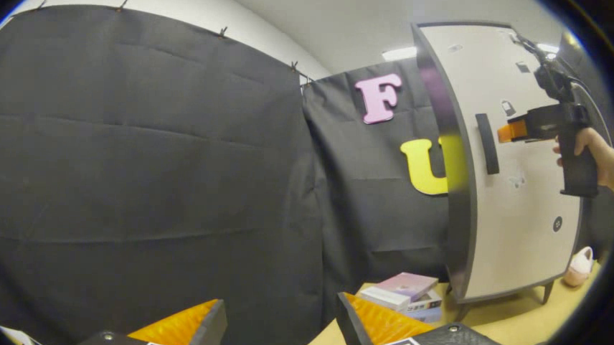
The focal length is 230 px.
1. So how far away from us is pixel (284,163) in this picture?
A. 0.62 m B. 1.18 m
B
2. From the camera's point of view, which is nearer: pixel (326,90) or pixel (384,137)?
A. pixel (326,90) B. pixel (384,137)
B
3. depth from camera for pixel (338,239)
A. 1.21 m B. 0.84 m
A
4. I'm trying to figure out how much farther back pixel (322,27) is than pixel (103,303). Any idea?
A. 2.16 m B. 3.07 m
A
